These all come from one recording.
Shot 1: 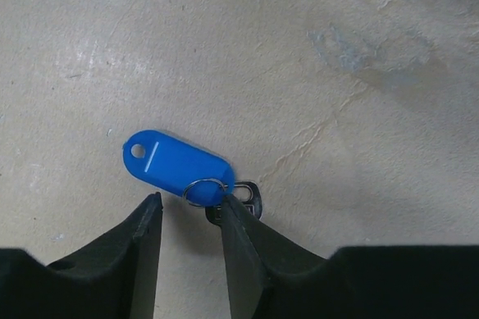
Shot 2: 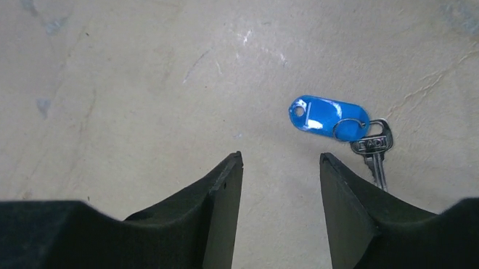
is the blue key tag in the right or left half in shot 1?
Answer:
Left
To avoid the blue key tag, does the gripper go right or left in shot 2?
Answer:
Left
